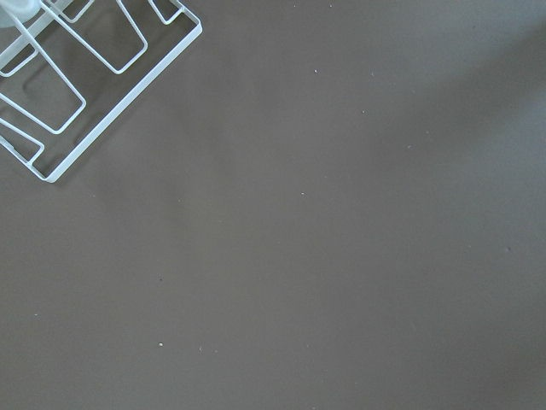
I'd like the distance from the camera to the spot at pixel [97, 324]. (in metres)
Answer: Roughly 0.380 m
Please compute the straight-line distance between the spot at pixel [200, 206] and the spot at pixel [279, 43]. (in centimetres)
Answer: Roughly 19.3 cm
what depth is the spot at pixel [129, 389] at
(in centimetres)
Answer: Roughly 37.3 cm
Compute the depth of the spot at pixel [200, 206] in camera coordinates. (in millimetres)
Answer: Roughly 397 mm
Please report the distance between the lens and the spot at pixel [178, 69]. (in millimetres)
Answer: Roughly 416 mm
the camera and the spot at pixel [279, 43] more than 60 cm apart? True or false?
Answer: False
